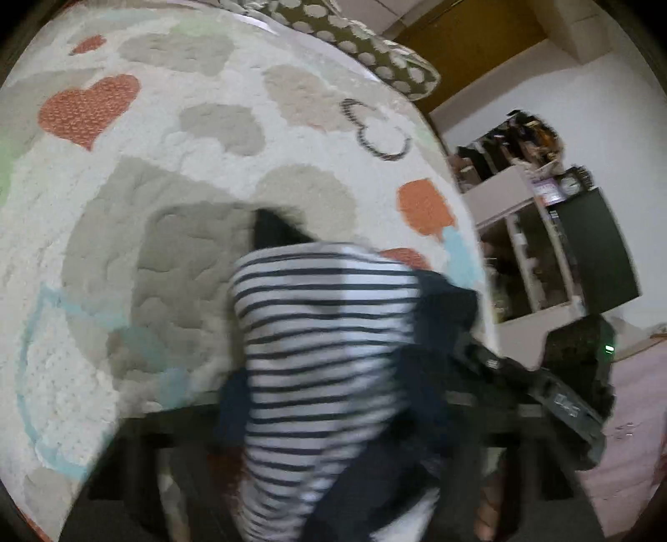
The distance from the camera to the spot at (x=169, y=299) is 10.0 cm.
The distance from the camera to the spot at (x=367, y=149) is 24.1 cm.
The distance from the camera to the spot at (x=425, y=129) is 41.4 cm.
